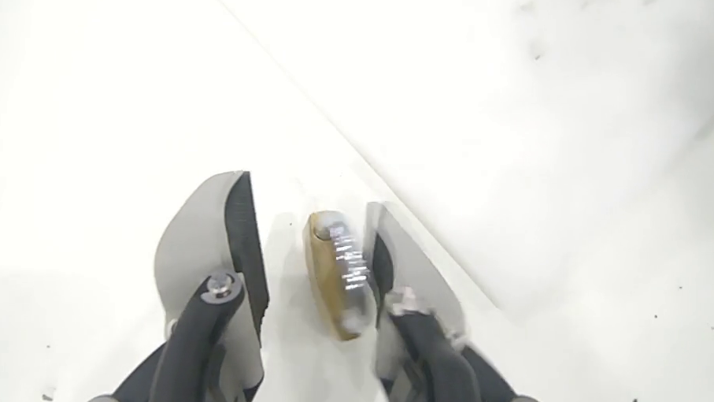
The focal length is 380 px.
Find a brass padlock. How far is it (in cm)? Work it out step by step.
Pixel: (336, 269)
Edges: (325, 212), (353, 339)
Size in pixels = √((353 − 325)² + (339 − 212)²) = 130 px
True size ≈ 4.1 cm
Distance = focal length × true size / size in pixels = 380 × 4.1 / 130 = 12.0 cm
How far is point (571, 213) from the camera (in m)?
0.162
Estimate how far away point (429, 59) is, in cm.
17.3
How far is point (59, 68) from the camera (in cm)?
17.5
